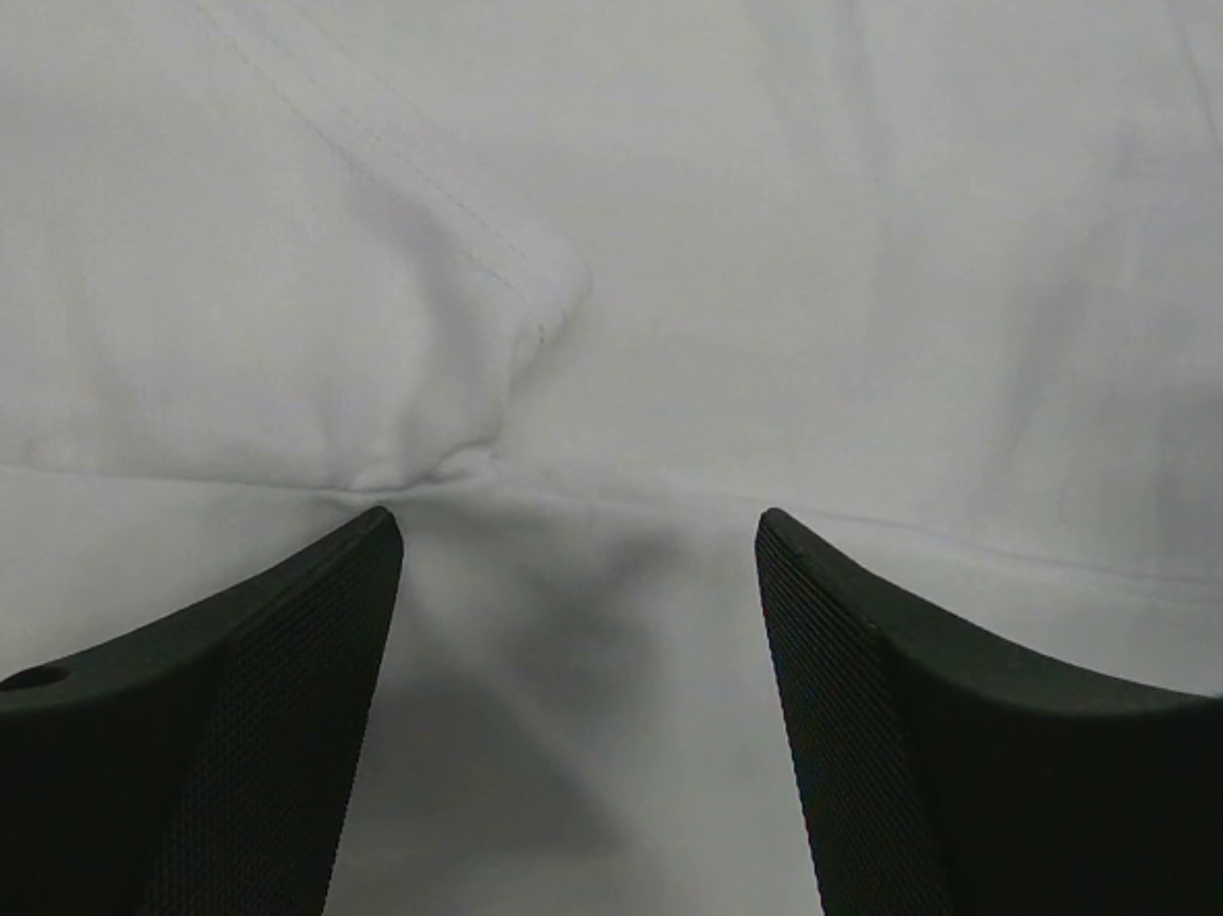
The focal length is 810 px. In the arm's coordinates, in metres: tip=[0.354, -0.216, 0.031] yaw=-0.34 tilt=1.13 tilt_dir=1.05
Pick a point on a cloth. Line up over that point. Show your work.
Cloth: at (906, 191)
Spot straight below the gripper: (543, 538)
Gap right in the image ≈ 0.099 m
Gap up in the image ≈ 0.097 m
Image right, in the arm's axes = (cos(yaw), sin(yaw)) = (cos(-0.34), sin(-0.34)) = (0.943, -0.333)
Image up, in the arm's axes = (-sin(yaw), cos(yaw)) = (0.333, 0.943)
Move = gap right × image right + gap up × image up = 0.099 × (0.943, -0.333) + 0.097 × (0.333, 0.943) = (0.126, 0.059) m
Goal = tip + move = (0.354, -0.216) + (0.126, 0.059) = (0.480, -0.157) m
Length of the move = √(0.126² + 0.059²) = 0.139 m
Already lined up (within 0.02 m)? 0.139 ≥ 0.02, so no
